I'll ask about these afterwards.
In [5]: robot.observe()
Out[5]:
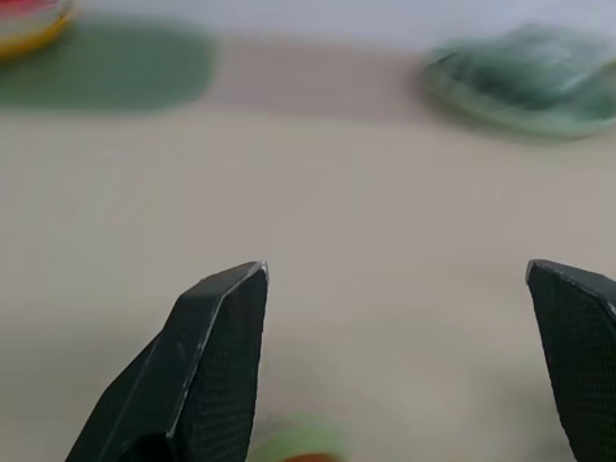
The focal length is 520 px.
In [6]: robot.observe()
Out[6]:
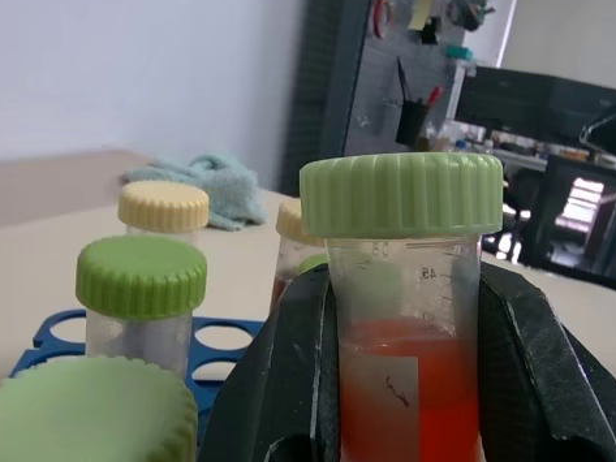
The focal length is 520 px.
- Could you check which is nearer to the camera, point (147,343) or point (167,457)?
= point (167,457)
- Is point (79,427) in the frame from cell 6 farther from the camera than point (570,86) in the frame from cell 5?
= No.
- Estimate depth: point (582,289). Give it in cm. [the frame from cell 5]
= 7.6
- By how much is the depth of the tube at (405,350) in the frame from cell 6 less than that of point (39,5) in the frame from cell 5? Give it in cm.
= 38.4
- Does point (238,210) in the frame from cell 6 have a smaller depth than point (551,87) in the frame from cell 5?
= No.
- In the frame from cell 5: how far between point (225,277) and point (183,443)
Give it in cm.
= 3.3
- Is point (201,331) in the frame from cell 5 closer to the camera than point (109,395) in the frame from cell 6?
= Yes.
